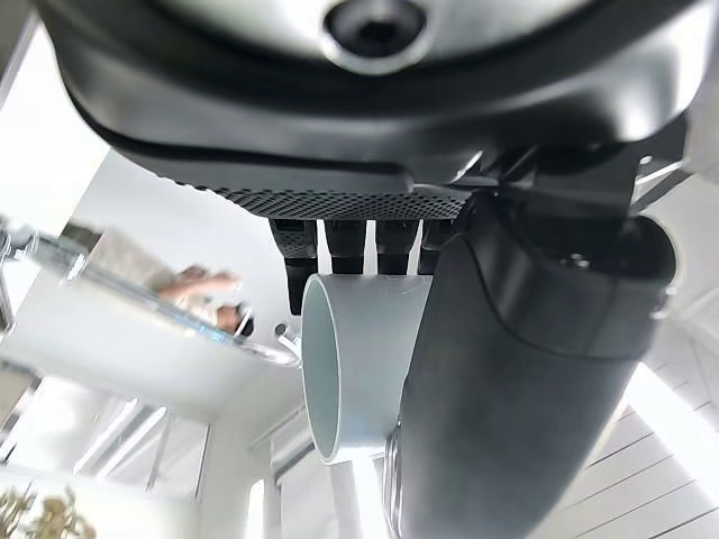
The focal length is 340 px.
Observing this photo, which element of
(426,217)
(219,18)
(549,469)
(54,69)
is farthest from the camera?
(54,69)

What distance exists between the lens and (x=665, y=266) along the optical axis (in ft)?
0.168

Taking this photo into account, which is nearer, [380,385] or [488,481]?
[488,481]

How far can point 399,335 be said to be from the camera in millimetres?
132

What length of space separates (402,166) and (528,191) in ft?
0.067

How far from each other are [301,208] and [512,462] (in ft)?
0.262

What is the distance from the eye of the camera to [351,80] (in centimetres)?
4.7

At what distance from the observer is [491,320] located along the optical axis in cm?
5.4

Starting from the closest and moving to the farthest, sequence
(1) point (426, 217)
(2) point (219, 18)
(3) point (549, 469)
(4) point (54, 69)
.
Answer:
(2) point (219, 18) < (3) point (549, 469) < (1) point (426, 217) < (4) point (54, 69)

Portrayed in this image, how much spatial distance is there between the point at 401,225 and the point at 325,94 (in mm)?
89

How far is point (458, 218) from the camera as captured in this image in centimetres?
6.5

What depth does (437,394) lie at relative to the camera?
0.222ft

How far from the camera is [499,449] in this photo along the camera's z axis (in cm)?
6.4

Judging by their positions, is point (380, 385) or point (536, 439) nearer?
point (536, 439)

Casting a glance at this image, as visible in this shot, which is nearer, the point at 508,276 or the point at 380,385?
the point at 508,276

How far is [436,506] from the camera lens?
0.262ft

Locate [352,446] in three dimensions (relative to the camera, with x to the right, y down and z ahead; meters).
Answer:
(-0.009, 0.062, 0.128)

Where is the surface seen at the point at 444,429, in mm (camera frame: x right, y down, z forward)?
(14, 30, 69)

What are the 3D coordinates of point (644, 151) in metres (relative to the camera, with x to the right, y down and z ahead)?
(0.042, -0.020, 0.053)

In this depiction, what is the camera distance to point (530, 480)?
0.067m

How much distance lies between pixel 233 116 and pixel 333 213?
0.054m

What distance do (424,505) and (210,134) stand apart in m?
0.090
